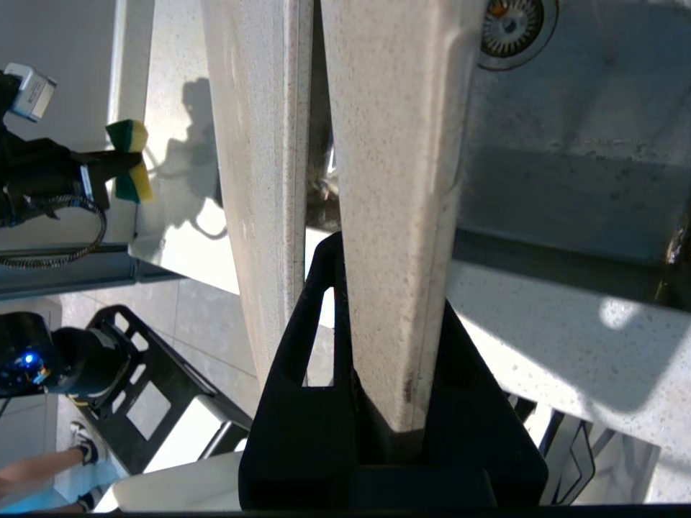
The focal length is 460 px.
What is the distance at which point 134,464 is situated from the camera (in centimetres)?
58.4

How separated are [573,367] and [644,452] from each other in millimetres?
80

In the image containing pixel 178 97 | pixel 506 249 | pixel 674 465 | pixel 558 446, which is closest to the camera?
pixel 674 465

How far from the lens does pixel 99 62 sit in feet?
1.957

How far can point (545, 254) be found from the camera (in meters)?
0.524

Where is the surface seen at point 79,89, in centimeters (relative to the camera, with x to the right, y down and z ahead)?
(-35.0, -22.3, 58.5)

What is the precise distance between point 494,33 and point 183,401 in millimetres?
607

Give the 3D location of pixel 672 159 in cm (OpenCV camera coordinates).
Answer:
(34.6, -10.6, 51.4)

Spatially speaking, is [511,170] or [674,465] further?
[511,170]

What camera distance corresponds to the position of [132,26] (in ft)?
1.978

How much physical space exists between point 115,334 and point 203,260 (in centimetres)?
18.0

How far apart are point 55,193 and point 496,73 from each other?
52.2 centimetres

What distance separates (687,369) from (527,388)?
0.358ft

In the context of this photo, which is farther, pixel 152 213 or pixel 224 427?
pixel 152 213

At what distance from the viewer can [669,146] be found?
514mm

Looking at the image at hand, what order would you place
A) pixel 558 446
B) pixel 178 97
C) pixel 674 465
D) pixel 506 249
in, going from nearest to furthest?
pixel 674 465, pixel 506 249, pixel 178 97, pixel 558 446

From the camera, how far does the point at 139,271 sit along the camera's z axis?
732 mm

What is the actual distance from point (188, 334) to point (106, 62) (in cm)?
144.8

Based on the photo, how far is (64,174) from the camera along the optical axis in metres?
0.429

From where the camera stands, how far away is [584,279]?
0.414m

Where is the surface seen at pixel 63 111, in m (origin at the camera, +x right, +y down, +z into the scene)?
(-0.367, -0.192, 0.578)

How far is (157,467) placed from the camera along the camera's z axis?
56.7 centimetres
